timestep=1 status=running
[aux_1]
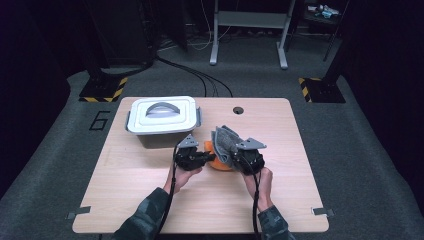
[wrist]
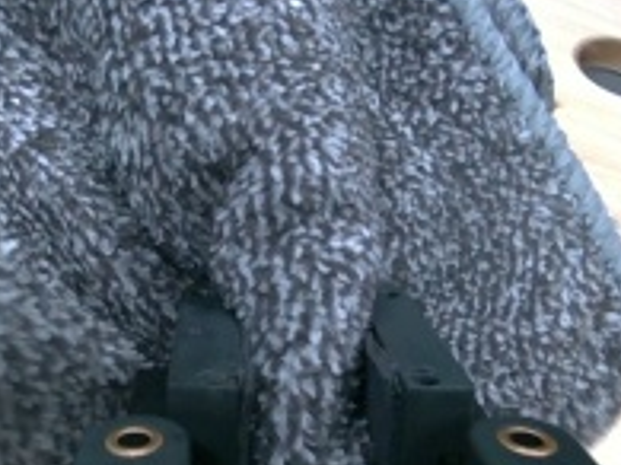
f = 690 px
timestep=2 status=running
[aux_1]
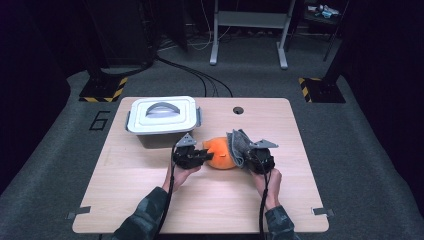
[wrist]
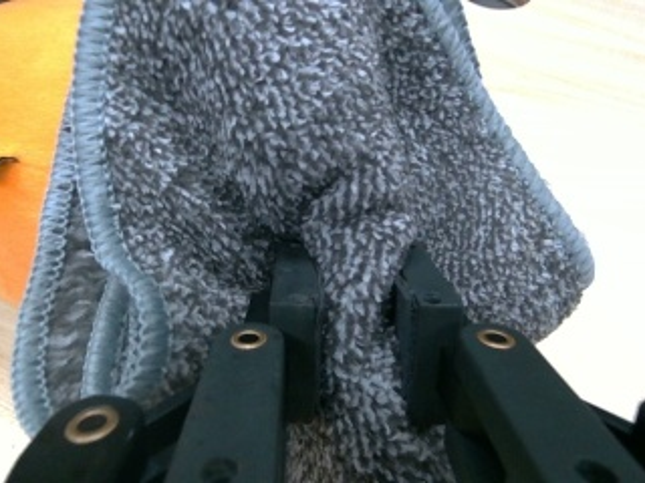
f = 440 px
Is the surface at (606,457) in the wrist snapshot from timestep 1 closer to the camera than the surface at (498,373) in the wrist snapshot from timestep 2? No.
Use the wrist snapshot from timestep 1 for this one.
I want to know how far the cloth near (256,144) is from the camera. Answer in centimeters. Approximately 9.2 centimetres.
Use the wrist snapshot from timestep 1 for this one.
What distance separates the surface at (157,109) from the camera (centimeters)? Approximately 9.2 centimetres.
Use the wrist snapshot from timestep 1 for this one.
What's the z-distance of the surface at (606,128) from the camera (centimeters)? Approximately 33.3 centimetres.
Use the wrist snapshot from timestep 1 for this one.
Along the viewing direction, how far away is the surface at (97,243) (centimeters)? Approximately 9.1 centimetres.
